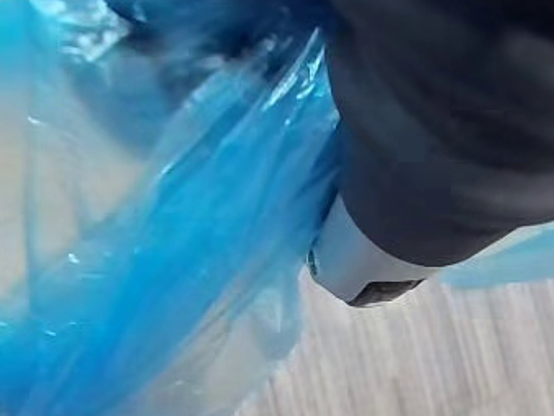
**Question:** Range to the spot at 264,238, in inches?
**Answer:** About 4 inches from the camera.

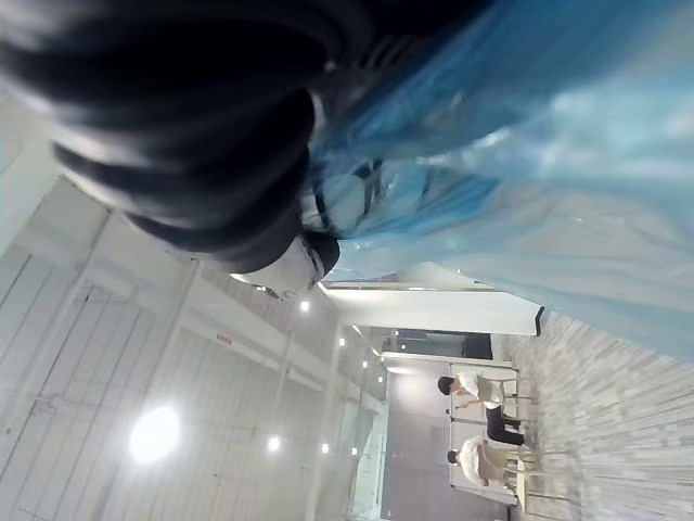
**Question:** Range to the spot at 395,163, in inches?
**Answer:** About 3 inches from the camera.

